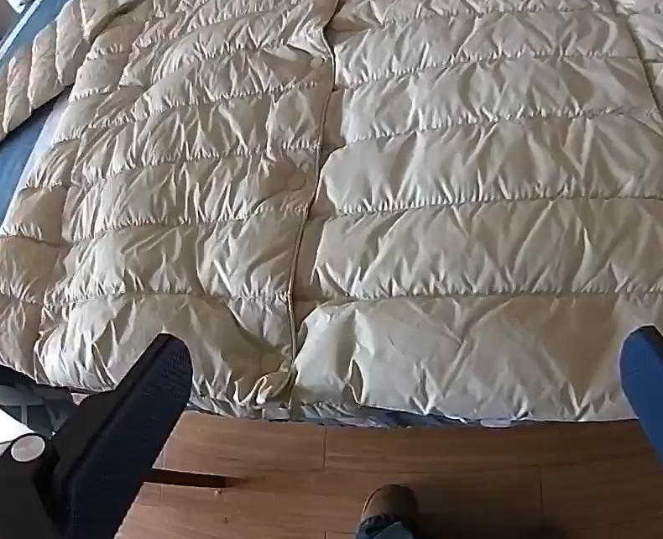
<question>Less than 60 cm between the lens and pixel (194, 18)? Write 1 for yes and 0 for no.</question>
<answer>1</answer>
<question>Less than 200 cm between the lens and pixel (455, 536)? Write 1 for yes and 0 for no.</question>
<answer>1</answer>
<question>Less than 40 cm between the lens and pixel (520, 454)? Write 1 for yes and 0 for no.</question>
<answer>0</answer>
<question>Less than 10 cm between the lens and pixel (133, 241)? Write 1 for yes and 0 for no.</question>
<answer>0</answer>
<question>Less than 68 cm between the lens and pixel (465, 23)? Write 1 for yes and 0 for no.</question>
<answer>1</answer>
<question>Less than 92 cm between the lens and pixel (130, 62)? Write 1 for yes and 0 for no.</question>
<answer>1</answer>
